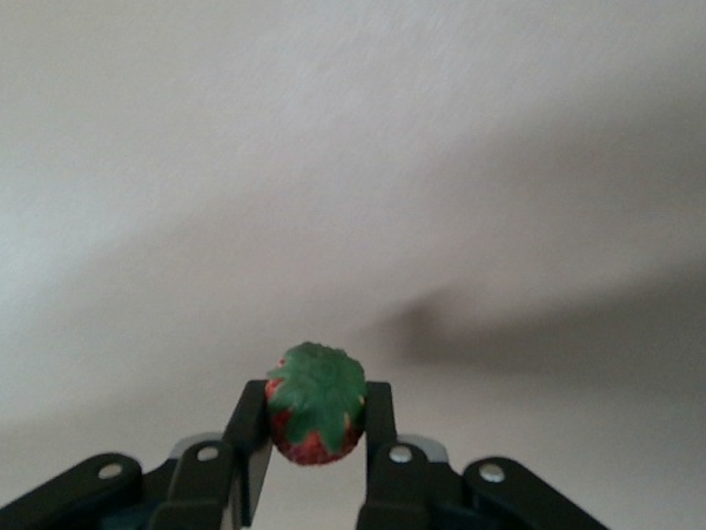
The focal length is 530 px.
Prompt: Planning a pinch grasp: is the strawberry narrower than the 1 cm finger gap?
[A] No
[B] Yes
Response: [A]

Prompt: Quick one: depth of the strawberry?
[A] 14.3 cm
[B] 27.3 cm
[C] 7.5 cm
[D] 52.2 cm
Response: [A]

